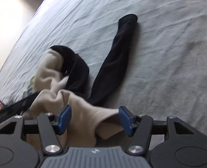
<question>Estimate the distance between the camera and the spot at x=14, y=121. Give it in millimetres. Digits only.</question>
<answer>77</answer>
<question>Estimate the distance between the camera and the spot at x=13, y=87. Give it in millimetres. Digits only.</question>
<answer>571</answer>
<question>Estimate the distance between the camera and the spot at x=133, y=73. Give it in millimetres. Digits only.</question>
<answer>217</answer>
<question>Estimate the distance between the camera and the spot at x=177, y=53. Give it in millimetres. Digits only.</question>
<answer>188</answer>
<question>Estimate the distance between the camera and the spot at x=148, y=87. Give it in millimetres. Digits only.</question>
<answer>190</answer>
